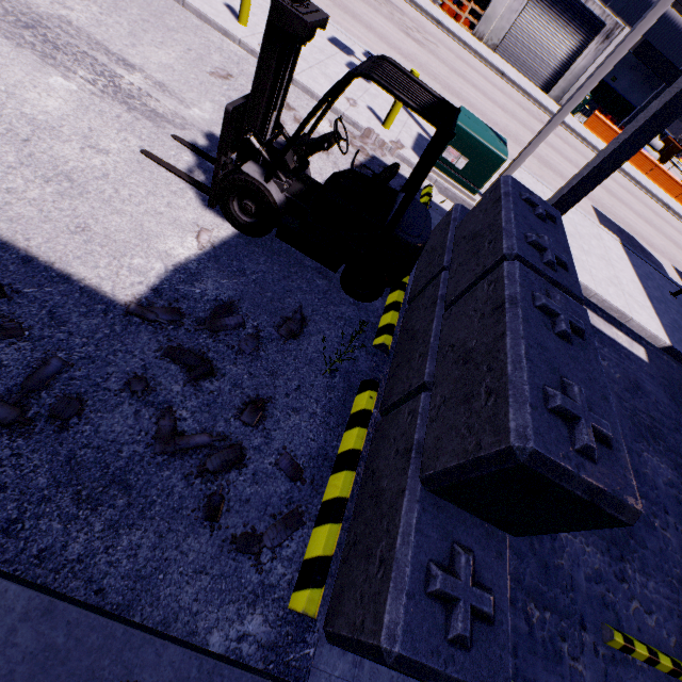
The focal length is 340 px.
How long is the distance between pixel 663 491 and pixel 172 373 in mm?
9123

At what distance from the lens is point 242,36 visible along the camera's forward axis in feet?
23.2

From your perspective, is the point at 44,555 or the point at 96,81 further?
the point at 96,81

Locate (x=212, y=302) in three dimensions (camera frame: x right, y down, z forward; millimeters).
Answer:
(-1378, -417, 3658)

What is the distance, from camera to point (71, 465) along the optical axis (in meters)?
2.45

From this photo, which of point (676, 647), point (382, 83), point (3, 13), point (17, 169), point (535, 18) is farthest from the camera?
point (535, 18)

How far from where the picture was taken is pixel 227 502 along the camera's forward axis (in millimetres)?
2756

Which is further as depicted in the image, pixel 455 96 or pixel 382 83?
pixel 455 96

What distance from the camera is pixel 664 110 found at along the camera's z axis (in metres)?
3.94

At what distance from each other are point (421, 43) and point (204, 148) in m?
17.0

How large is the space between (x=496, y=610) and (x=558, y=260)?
312 centimetres

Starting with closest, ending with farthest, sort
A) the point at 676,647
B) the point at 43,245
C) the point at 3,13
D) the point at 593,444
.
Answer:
the point at 593,444 → the point at 43,245 → the point at 3,13 → the point at 676,647

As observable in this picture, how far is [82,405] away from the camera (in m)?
2.66

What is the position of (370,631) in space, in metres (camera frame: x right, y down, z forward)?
(0.18, 1.83, 2.15)

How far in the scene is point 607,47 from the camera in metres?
22.5

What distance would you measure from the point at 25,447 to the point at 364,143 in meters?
7.62

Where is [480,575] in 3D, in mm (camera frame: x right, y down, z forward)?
(994, 1680, 2438)

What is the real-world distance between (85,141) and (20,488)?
387cm

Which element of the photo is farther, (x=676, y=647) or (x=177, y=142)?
(x=676, y=647)

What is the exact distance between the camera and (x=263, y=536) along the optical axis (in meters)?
2.75

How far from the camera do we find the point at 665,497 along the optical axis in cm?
670

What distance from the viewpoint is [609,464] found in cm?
211

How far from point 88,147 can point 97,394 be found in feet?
10.3
